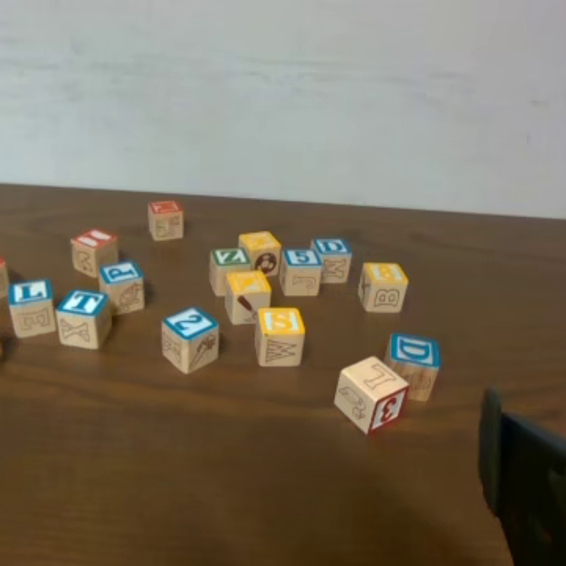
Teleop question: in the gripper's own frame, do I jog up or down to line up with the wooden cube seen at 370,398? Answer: Down.
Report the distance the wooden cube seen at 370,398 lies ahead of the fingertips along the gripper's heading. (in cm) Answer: 17.3 centimetres.
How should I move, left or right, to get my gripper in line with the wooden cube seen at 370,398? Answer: Right.
